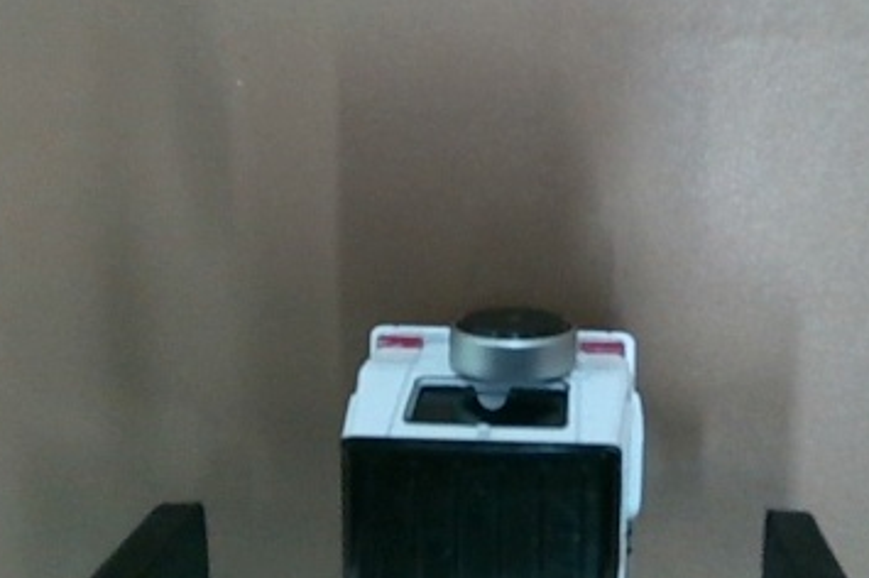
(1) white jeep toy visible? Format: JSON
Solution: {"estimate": true}
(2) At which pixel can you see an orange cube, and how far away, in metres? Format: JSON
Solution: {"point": null, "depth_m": null}
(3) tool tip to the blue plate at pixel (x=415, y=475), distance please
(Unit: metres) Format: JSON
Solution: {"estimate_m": null}
